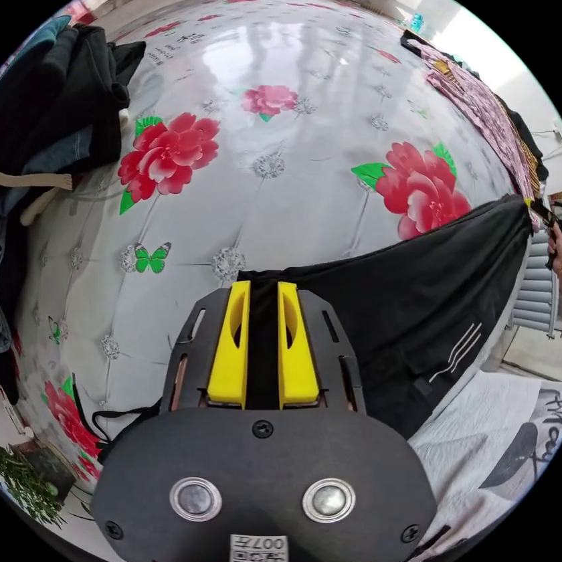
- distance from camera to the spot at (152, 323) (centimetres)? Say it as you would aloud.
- twenty-two centimetres
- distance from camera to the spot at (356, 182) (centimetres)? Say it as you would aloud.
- twenty-five centimetres
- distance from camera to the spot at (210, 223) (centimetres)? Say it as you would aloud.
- twenty-three centimetres
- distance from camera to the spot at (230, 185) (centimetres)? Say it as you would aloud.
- twenty-three centimetres
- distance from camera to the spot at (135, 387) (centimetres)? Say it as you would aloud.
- twenty-two centimetres
